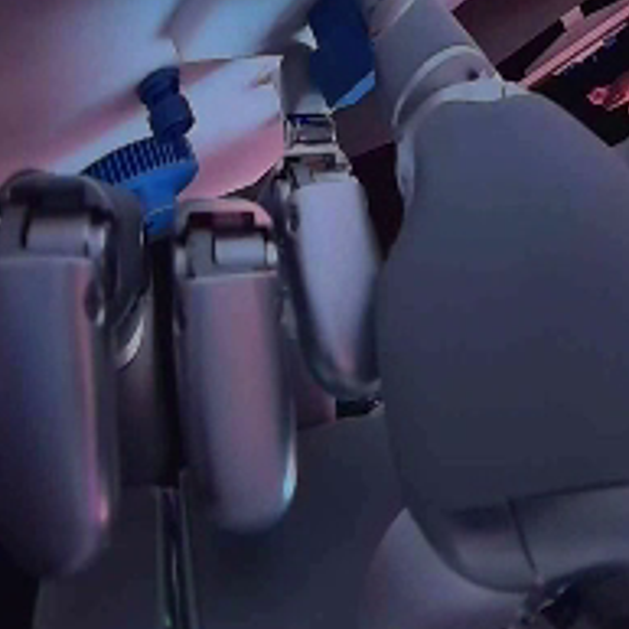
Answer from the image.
Query: What's the depth to point column 131, row 161 (cm)? Return JSON.
Result: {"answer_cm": 15.1}
Query: What's the depth to point column 236, row 11 (cm)? Return JSON.
Result: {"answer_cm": 9.9}
Query: What's the depth to point column 83, row 128 (cm)? Return JSON.
Result: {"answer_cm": 12.3}
